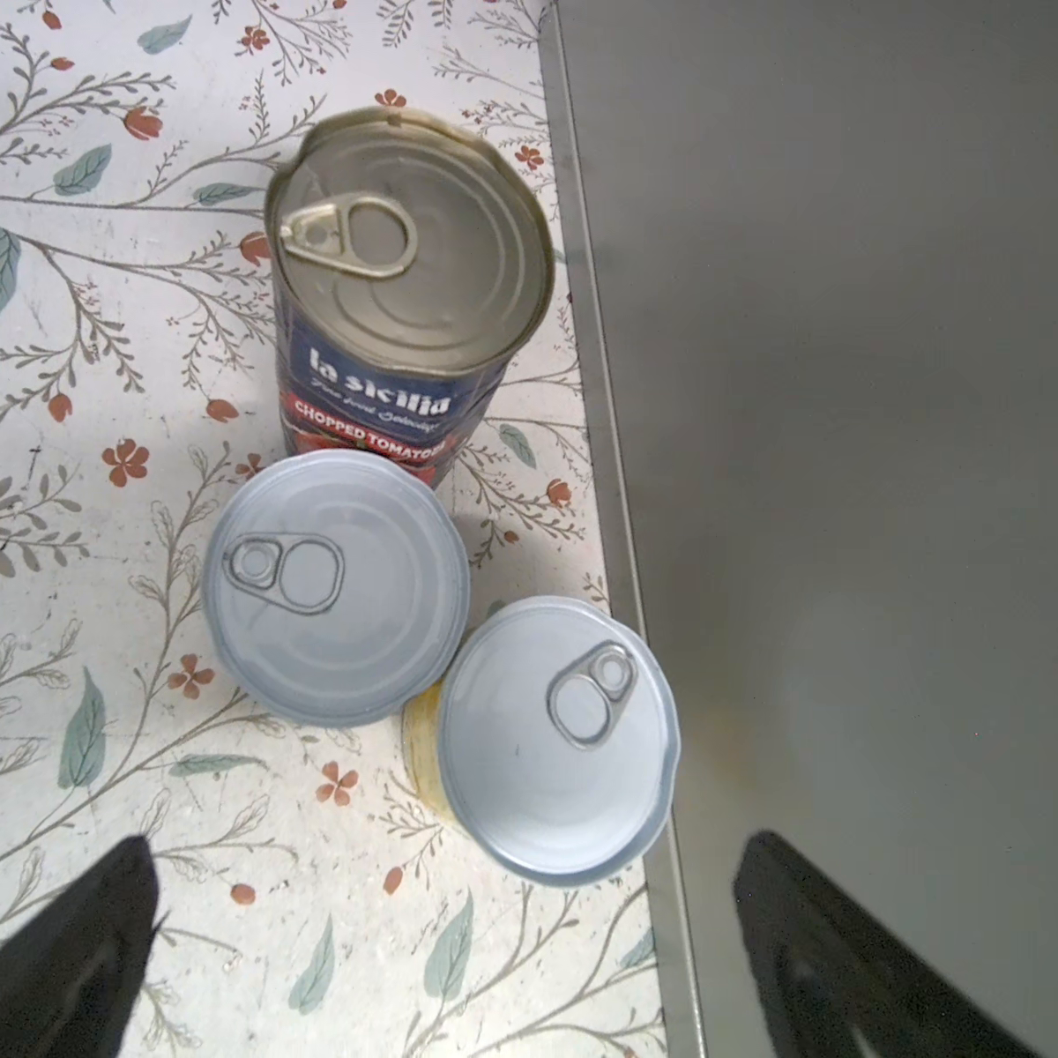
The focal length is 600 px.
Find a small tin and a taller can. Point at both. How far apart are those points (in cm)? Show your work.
Small tin: pixel (337, 567), depth ≈ 17.0 cm
Taller can: pixel (407, 233), depth ≈ 15.0 cm
Difference in the image plane ≈ 8.3 cm
Depth difference = 17.0 - 15.0 = 2.0 cm
Distance = √(difference in the image plane² + depth difference²) = √(8.3² + 2.0²) = 8.5 cm
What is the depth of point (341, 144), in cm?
15.2
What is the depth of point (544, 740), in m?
0.171
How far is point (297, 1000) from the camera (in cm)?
19.1
